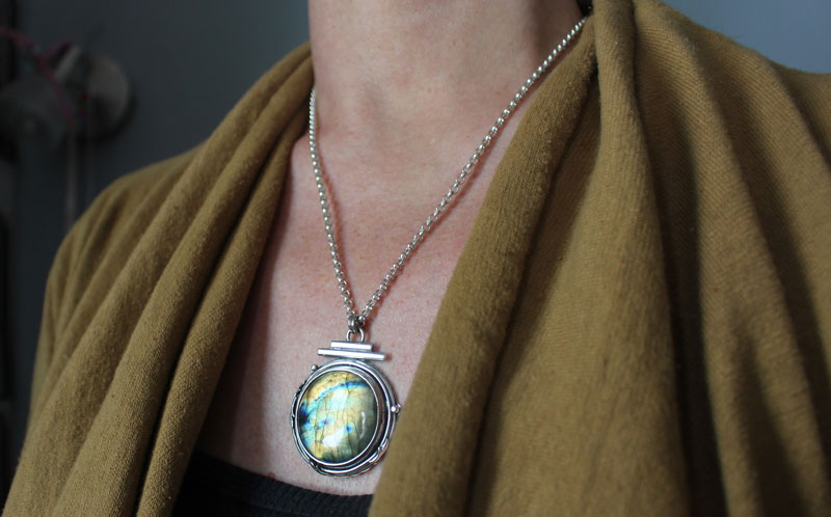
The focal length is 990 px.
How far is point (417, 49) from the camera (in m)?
0.359
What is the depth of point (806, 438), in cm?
25.7
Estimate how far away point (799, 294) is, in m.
0.276
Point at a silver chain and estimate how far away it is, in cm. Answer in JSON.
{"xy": [436, 211], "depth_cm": 34.6}
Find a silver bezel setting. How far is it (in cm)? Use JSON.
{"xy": [380, 425], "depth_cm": 31.3}
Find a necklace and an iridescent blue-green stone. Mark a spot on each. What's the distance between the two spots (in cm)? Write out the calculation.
Necklace: at (350, 382), depth ≈ 31.8 cm
Iridescent blue-green stone: at (337, 416), depth ≈ 31.7 cm
Difference in the image plane ≈ 1.2 cm
Depth difference = 31.8 - 31.7 = 0.1 cm
Distance = sqrt(difference in the image plane^2 + depth difference^2) = sqrt(1.2^2 + 0.1^2) = 1.2 cm
